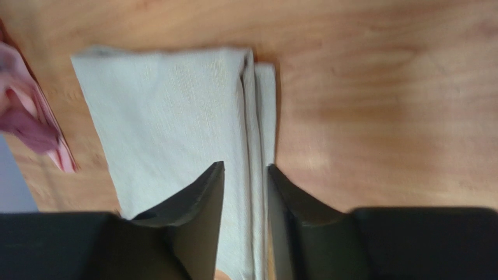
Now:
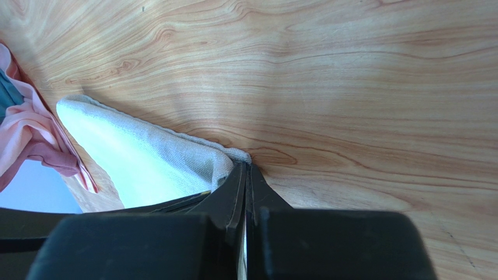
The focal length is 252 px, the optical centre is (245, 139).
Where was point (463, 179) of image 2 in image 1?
[448, 14]
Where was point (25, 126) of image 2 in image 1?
[7, 91]
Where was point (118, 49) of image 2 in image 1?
out of view
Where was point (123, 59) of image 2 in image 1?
out of view
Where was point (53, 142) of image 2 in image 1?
[33, 111]
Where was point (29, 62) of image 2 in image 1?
[23, 23]
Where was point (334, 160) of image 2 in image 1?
[351, 31]
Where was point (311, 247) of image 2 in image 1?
on the gripper
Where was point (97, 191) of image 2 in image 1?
[75, 170]
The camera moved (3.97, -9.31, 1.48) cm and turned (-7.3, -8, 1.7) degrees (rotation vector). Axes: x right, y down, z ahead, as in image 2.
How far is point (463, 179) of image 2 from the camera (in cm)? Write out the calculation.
In image 1: (448, 14)
Lens distortion: small
Corrected for the turn = (448, 14) rotated by (7.3, 8, -1.7) degrees = (531, -60)
Disparity in y = -60 - 179 = -239 px
Pixels from centre = -60 - 139 = -199 px
Depth = (focal length · move down - pixels from centre · move ahead) / disparity = (252 · (-9.31) - (-199) · 1.48) / (-239) = (-2346.12 - (-294.52)) / (-239) = -2051.6 / (-239) = 8.6 cm
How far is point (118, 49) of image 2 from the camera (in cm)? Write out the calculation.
In image 1: out of view, so can't triangulate
Depth ≈ 18.8 cm
